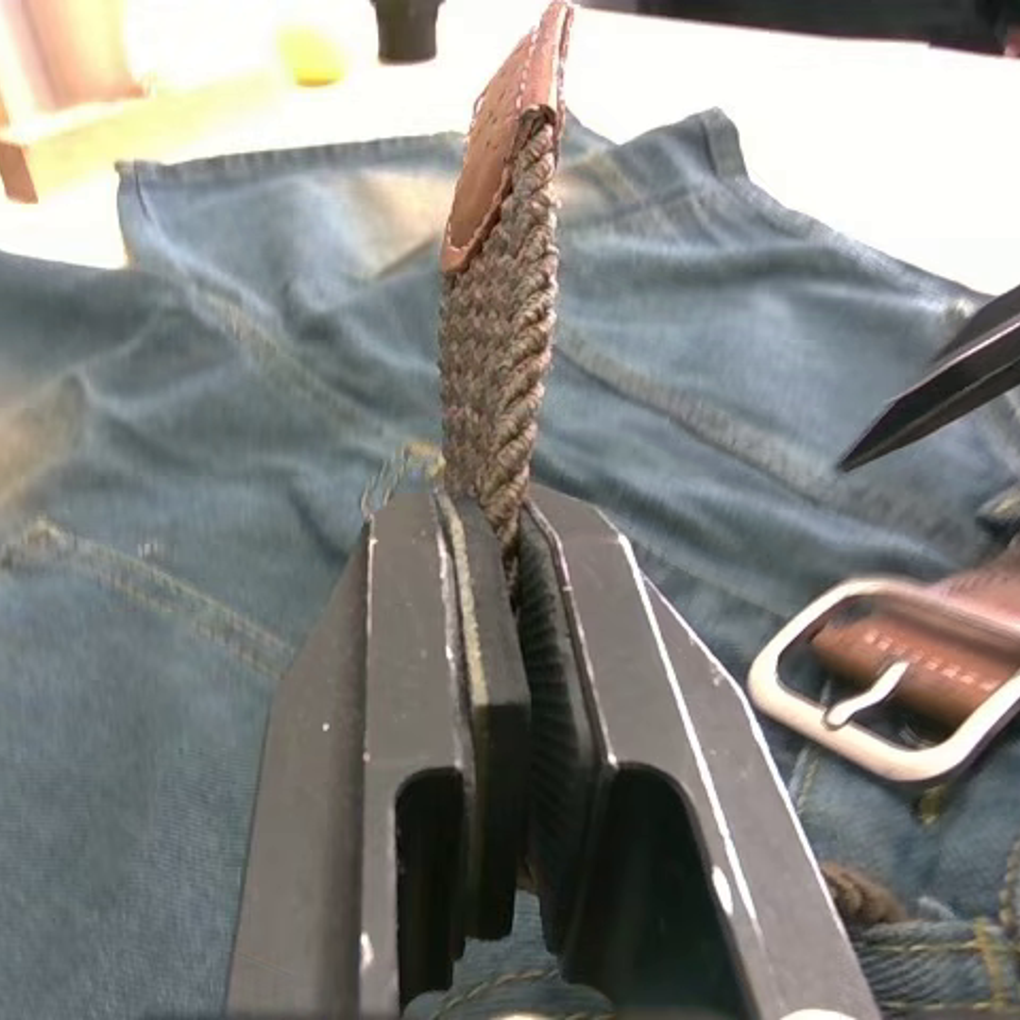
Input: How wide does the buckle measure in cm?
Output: 4.4
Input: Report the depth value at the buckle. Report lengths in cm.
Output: 16.3
